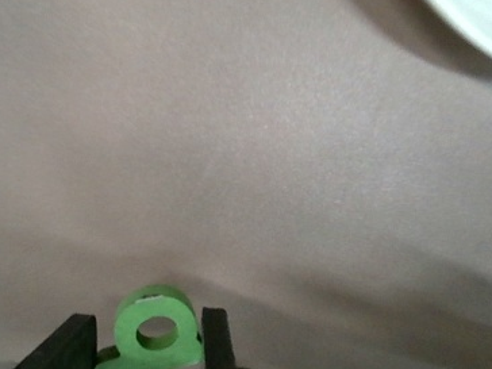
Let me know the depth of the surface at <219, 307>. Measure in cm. 18.3 cm
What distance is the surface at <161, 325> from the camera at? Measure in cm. 17.4 cm
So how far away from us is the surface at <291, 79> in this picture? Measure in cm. 17.0 cm
